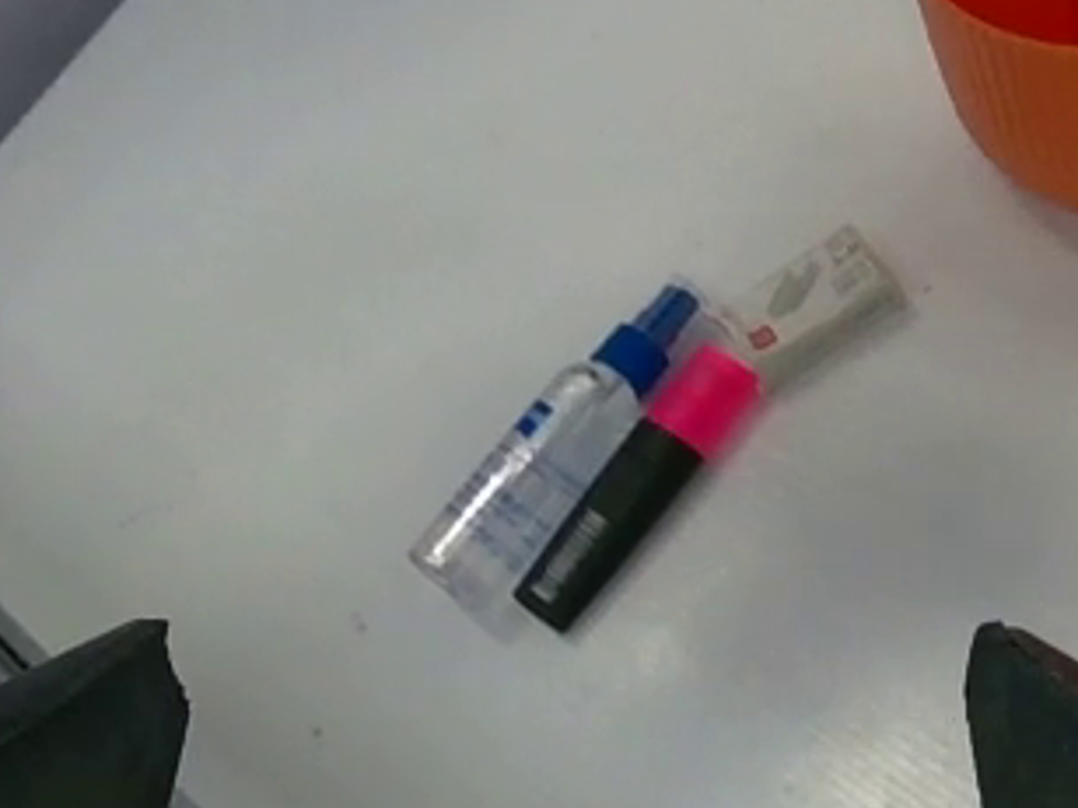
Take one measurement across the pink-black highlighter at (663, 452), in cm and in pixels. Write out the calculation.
True span ~ 10.6 cm
Edges: (529, 613), (741, 361)
Span in the image = sqrt((741 - 529)**2 + (613 - 361)**2) = 329 px
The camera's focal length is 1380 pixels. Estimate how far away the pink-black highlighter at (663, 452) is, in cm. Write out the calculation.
Depth = focal length * true span / span in the image = 1380 * 10.6 / 329 = 44.5 cm
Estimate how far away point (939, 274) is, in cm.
44.7
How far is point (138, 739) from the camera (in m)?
0.137
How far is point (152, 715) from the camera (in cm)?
14.0
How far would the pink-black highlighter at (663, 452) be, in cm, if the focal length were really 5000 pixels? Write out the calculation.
Depth = focal length * true span / span in the image = 5000 * 10.6 / 329 = 161.1 cm
